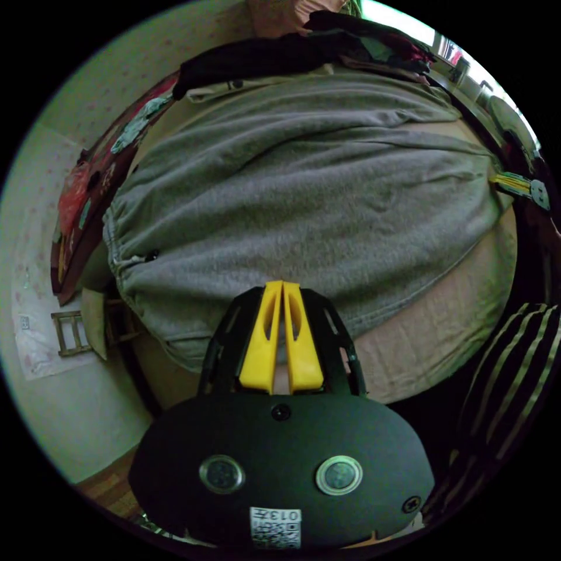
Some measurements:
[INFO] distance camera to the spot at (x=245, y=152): 15.7 cm
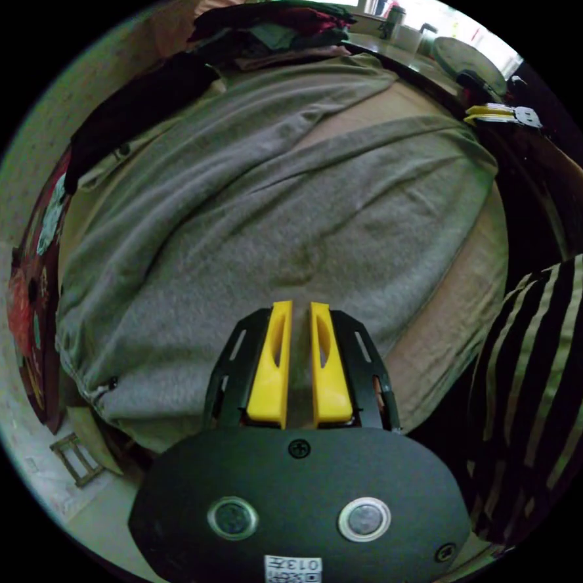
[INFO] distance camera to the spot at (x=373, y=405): 5.8 cm
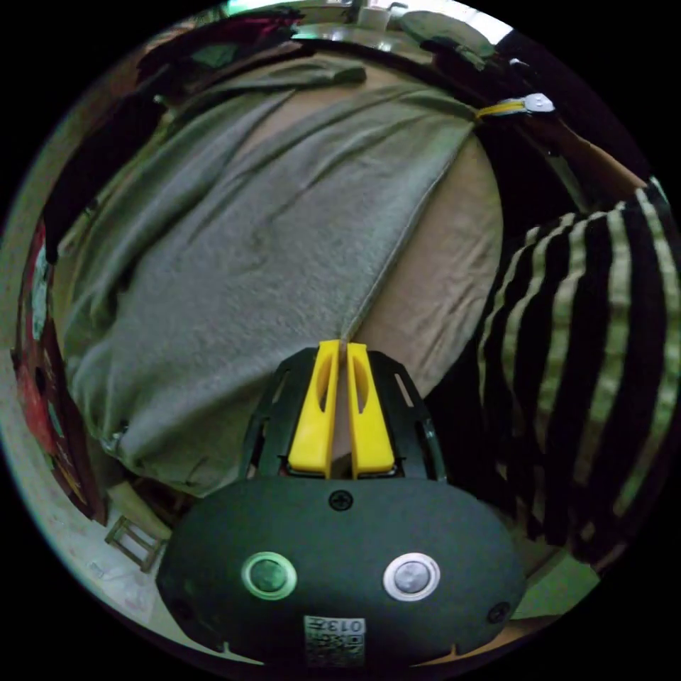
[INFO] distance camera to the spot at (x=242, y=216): 13.7 cm
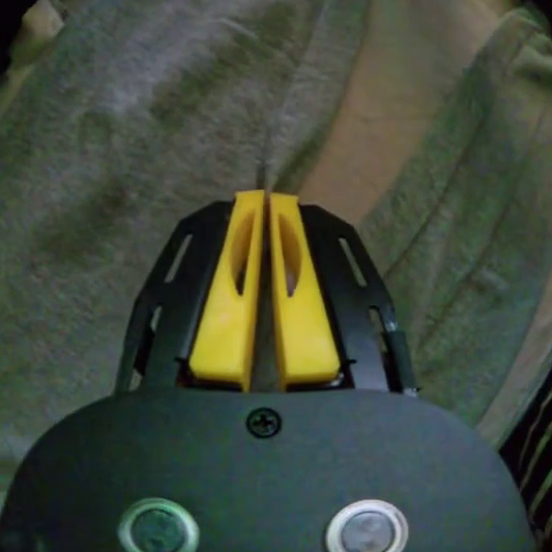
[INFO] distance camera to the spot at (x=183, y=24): 13.0 cm
